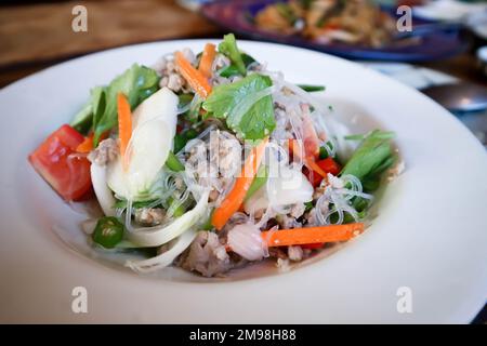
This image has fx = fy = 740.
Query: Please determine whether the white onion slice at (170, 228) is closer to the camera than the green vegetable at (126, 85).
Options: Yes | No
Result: Yes
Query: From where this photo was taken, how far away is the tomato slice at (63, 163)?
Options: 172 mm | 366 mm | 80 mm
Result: 366 mm
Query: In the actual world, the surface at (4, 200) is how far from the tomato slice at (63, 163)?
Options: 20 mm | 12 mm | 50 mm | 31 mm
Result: 50 mm
